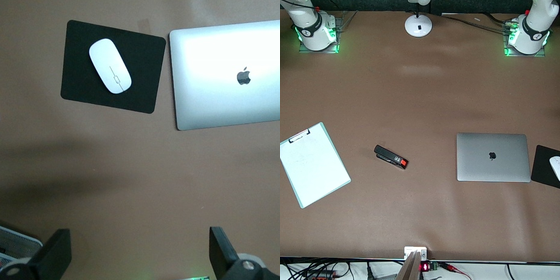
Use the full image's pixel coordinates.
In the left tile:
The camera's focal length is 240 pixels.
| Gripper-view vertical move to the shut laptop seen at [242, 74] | Up |
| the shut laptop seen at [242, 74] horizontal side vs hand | Right |
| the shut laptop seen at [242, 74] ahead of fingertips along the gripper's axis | 35.8 cm |
